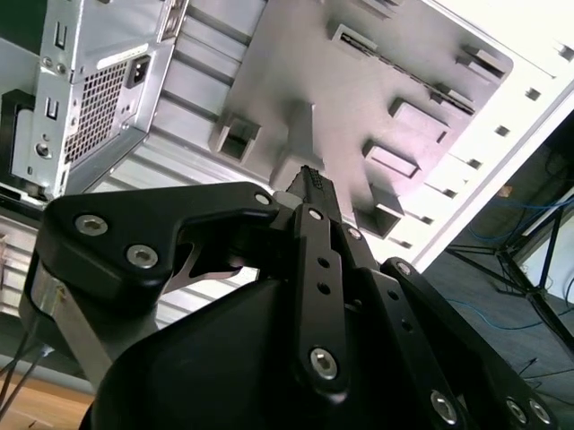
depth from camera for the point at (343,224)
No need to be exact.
Approx. 14 cm

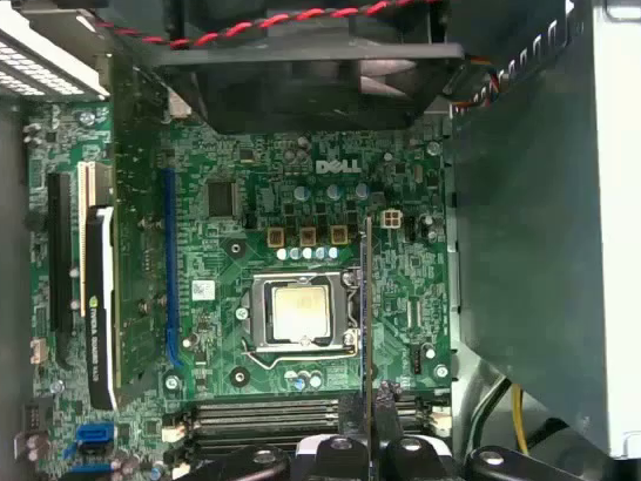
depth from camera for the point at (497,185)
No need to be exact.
Approx. 21 cm

